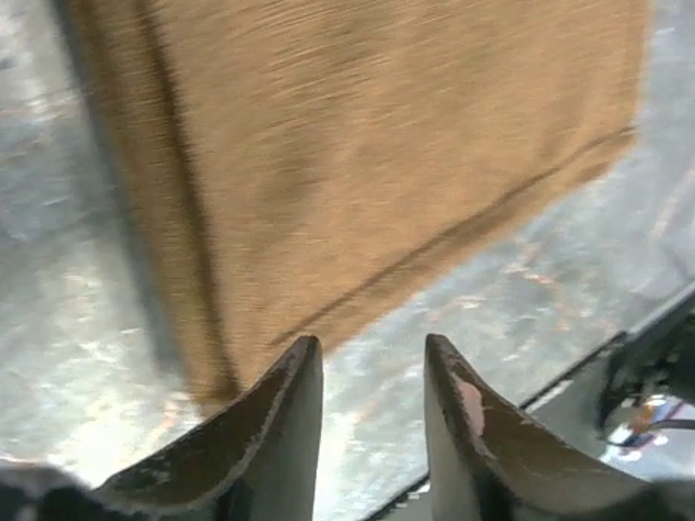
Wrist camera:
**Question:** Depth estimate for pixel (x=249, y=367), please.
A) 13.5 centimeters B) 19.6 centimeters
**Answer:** B

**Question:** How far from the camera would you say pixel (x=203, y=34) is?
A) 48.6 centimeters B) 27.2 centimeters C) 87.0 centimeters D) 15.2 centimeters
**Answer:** D

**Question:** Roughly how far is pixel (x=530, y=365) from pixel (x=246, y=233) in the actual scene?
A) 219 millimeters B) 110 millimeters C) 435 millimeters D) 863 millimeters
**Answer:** A

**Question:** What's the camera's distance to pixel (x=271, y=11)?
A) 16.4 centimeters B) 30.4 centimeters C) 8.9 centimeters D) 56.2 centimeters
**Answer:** A

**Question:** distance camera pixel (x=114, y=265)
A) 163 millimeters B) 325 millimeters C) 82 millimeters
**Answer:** A

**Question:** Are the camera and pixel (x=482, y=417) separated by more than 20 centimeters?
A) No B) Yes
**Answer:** A

